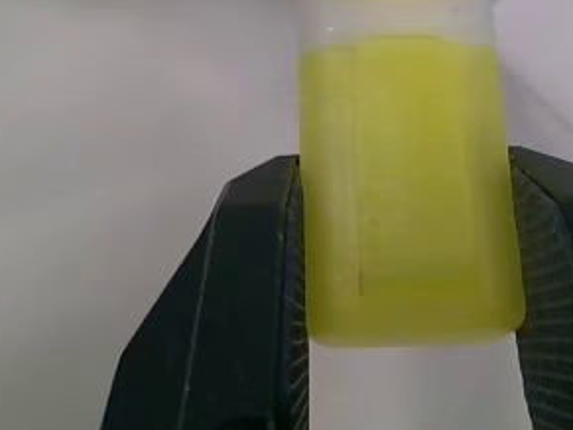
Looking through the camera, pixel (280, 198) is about 8.1 centimeters away.
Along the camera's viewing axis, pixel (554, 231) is 7.5 centimeters out.
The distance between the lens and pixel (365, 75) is 9.4 centimeters.
